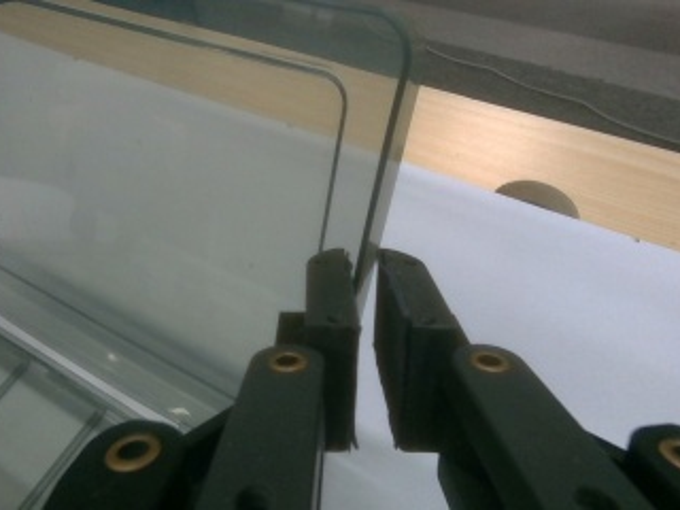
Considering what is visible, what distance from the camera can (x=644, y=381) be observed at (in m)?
0.196

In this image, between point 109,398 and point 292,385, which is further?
point 109,398

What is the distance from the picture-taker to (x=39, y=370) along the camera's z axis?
0.663 feet

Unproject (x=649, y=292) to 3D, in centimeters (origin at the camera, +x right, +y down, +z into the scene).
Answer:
(14.2, 1.7, 21.9)

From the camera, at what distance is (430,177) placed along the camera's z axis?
10.32 inches

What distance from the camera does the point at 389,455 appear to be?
0.595ft

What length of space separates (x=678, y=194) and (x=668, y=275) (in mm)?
80

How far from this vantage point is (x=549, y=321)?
0.212 m

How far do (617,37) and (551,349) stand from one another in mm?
1681

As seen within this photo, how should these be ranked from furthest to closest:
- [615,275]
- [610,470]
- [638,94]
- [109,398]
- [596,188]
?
[638,94]
[596,188]
[615,275]
[109,398]
[610,470]

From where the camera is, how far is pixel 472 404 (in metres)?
0.063

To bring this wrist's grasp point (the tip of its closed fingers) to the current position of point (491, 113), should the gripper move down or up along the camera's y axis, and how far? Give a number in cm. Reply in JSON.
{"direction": "up", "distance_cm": 10.6}

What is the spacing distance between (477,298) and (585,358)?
0.165 feet

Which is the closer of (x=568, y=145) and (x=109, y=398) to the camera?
(x=109, y=398)

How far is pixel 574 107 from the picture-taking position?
4.337 ft

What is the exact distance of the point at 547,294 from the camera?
219 millimetres

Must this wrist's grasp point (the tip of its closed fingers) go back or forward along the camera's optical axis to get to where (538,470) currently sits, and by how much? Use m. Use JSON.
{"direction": "back", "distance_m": 0.062}

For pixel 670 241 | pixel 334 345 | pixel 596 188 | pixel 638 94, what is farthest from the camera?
pixel 638 94

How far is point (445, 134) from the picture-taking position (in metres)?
0.313

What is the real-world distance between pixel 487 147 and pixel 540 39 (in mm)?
1458

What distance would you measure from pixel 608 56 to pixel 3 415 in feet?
5.648

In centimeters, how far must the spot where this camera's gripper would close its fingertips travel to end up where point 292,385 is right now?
4.9

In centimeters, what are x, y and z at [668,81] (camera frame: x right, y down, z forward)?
(94.2, -49.9, 136.8)

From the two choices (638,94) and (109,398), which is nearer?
(109,398)

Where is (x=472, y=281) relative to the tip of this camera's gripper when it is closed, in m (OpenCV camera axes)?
(0.060, 0.004, 0.112)

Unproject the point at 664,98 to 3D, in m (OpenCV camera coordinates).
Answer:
(0.905, -0.437, 1.330)

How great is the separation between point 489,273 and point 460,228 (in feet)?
0.096
